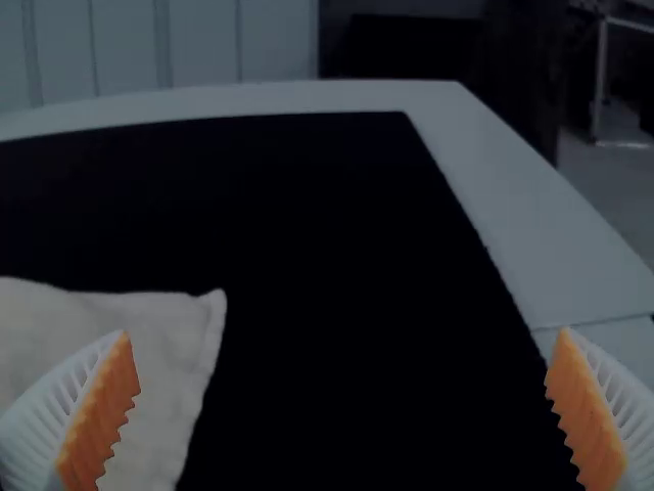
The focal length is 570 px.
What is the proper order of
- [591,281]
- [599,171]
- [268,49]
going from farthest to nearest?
[268,49], [599,171], [591,281]

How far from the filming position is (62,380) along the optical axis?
10.2cm

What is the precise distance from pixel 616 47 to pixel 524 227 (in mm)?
3690

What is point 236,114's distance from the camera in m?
0.890

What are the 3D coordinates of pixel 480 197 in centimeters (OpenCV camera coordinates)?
(17.1, -6.8, 64.2)

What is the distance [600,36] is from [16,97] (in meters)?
3.949

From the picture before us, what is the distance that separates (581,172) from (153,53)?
8.855 ft

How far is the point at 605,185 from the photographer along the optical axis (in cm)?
261.5

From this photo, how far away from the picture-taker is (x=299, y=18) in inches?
128.64

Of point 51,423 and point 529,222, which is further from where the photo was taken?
point 529,222

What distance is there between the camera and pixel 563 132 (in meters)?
3.299

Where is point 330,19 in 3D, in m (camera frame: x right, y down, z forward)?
(-0.027, -1.649, 3.648)

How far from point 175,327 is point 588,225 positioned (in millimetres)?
461

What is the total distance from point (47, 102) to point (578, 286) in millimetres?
3812

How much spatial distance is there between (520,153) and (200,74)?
3.046 m

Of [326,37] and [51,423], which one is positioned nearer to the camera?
[51,423]

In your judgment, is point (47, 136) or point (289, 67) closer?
point (47, 136)

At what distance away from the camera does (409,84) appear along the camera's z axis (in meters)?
1.084

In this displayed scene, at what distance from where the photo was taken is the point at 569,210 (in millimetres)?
625

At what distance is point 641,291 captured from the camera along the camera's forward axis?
481mm

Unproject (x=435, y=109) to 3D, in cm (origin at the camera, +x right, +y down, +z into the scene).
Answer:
(17.5, -25.2, 93.9)

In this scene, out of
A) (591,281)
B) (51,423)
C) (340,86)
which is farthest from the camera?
(340,86)

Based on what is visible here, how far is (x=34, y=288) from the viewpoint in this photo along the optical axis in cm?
41.4
